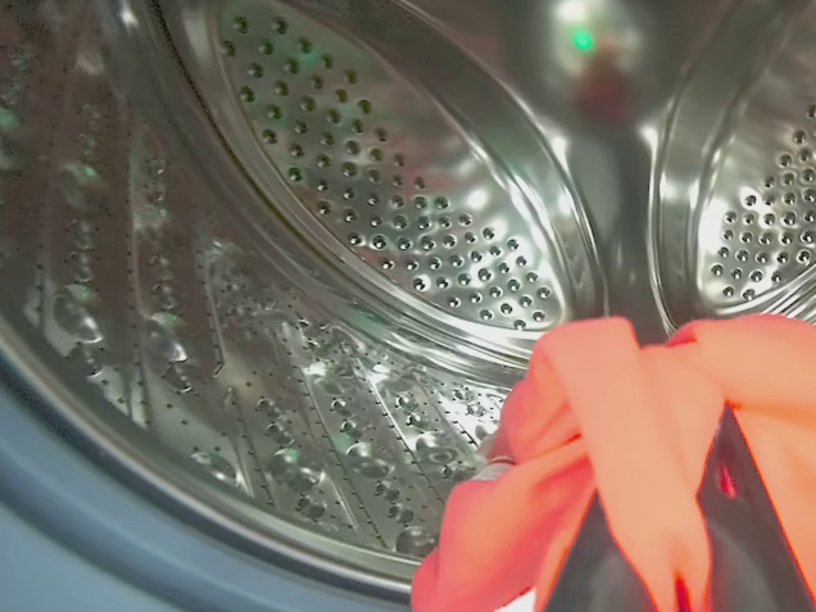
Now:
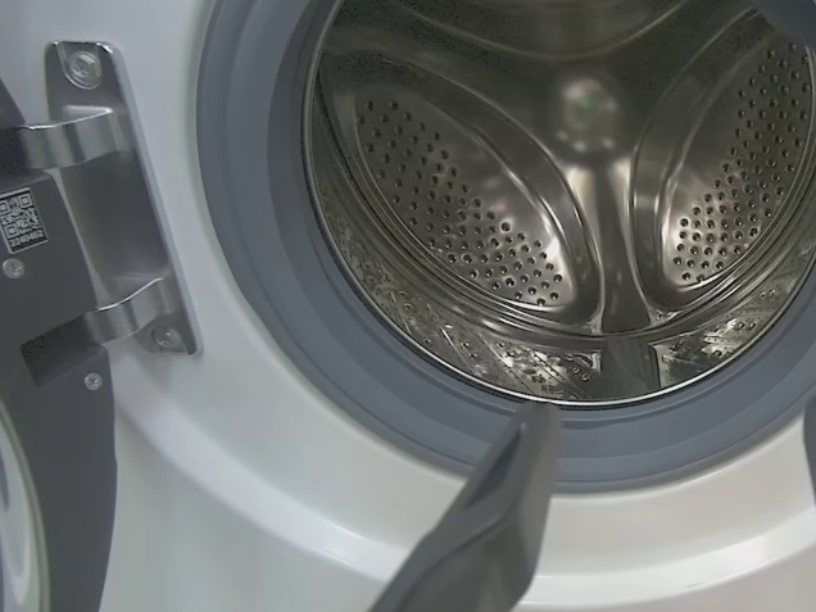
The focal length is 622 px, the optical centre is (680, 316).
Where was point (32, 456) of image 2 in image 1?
out of view
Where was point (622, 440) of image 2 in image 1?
out of view
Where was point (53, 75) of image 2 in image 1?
out of view
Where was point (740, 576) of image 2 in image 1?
out of view
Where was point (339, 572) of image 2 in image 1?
out of view
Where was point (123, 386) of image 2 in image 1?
out of view
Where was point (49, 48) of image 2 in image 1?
out of view
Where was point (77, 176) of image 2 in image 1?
out of view
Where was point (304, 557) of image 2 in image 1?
out of view
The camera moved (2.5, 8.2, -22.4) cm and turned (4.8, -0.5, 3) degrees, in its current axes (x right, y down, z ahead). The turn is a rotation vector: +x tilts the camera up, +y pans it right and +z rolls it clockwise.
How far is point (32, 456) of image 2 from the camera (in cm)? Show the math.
In image 1: out of view, so can't triangulate
Depth by eye ≈ 21.8 cm
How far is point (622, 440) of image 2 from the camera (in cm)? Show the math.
In image 1: out of view, so can't triangulate
Depth by eye ≈ 37.4 cm
